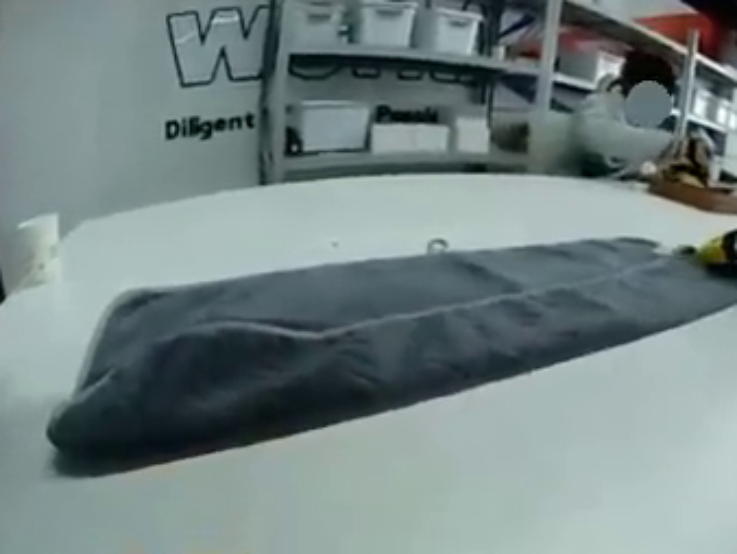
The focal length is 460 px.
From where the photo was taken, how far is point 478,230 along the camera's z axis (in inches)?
25.71

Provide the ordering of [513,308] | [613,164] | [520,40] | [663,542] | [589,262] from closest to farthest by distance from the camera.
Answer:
[663,542] < [513,308] < [589,262] < [613,164] < [520,40]

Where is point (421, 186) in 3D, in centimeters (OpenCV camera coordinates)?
(11.2, -20.3, 102.3)

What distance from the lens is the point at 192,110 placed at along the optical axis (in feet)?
7.944

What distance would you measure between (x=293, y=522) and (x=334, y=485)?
29 millimetres

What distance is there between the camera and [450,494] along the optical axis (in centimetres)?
19.2

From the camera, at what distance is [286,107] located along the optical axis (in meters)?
2.433

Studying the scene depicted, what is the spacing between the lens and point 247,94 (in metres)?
2.510

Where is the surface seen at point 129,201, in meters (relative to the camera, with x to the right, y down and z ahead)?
(-1.411, -0.479, 2.413)

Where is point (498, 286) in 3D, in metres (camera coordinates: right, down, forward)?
(0.119, 0.008, 0.417)

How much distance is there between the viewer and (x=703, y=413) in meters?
0.228

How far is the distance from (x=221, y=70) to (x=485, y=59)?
4.814 ft

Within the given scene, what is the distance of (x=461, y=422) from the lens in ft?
0.799

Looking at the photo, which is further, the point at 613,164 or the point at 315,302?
the point at 613,164

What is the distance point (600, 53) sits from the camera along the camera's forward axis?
2.589m

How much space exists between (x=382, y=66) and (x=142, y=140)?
1491 mm

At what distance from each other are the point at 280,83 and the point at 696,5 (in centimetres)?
424.9

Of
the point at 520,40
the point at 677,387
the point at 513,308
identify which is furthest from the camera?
the point at 520,40

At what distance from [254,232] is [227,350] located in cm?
40.0

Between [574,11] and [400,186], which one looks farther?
[574,11]

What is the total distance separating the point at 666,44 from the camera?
269.0cm

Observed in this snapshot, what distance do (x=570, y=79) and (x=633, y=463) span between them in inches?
115.93
